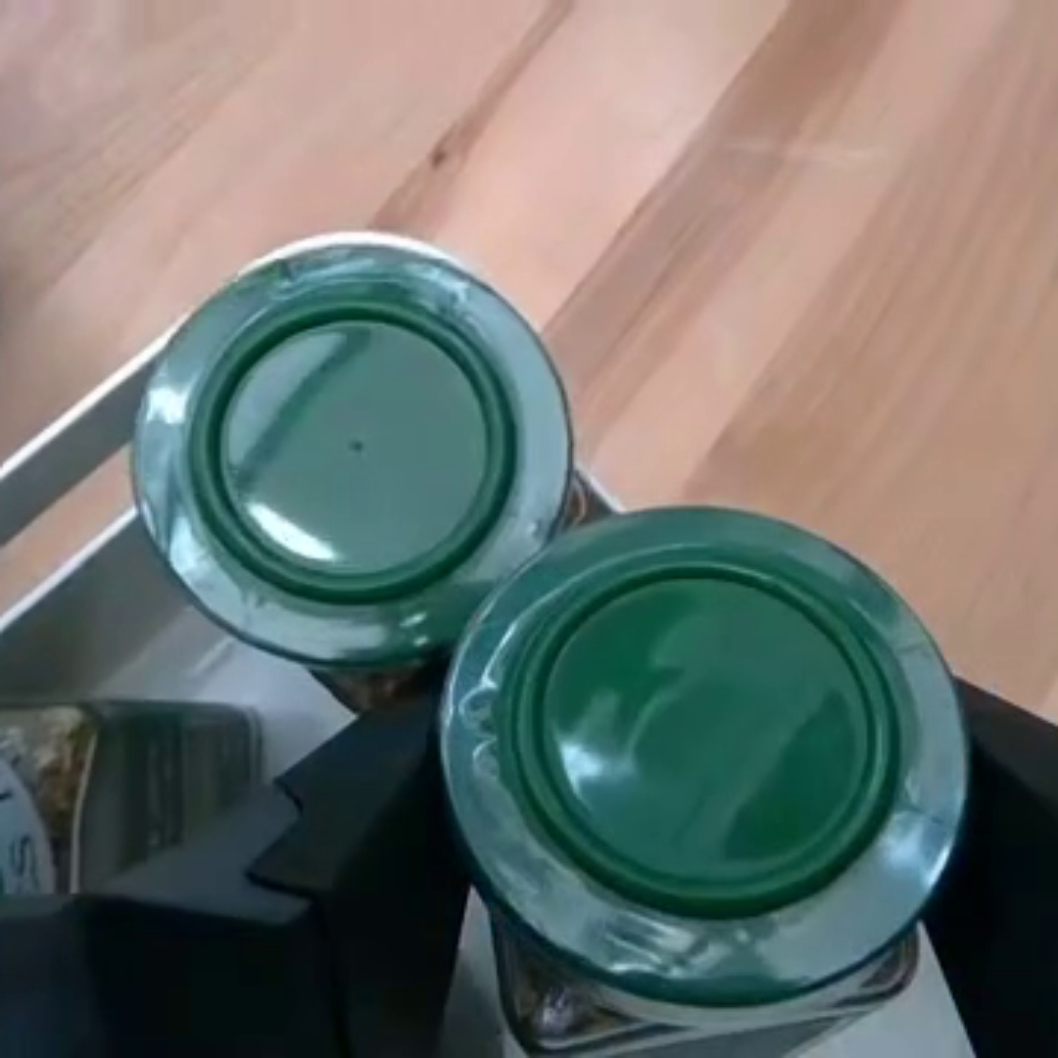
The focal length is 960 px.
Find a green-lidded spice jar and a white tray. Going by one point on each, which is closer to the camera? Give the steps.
Green-lidded spice jar: pixel (706, 733), depth ~ 7.9 cm
White tray: pixel (107, 633), depth ~ 19.1 cm
Compare the depths: 7.9 < 19.1
Closer: green-lidded spice jar
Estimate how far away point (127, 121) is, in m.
0.22
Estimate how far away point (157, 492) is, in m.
0.10
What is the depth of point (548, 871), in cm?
7.6
